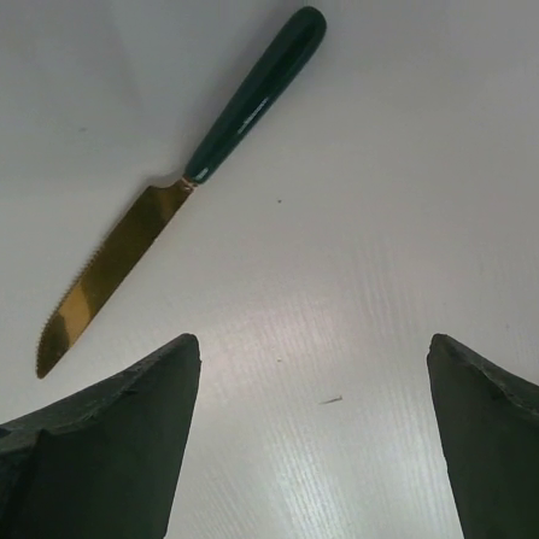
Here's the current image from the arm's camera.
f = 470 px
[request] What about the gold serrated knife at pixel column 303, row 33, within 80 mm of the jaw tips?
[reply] No
